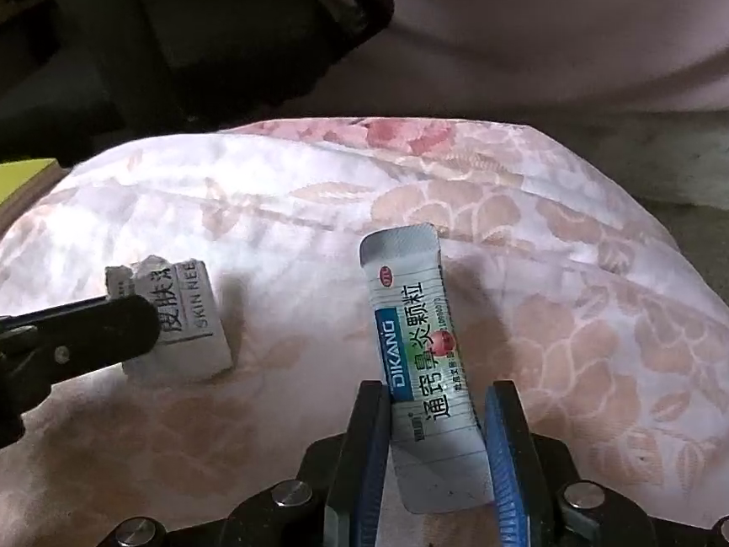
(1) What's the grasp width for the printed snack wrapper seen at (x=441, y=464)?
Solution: I'd estimate 2.0 cm.
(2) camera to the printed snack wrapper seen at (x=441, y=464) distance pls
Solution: 11.8 cm or so.
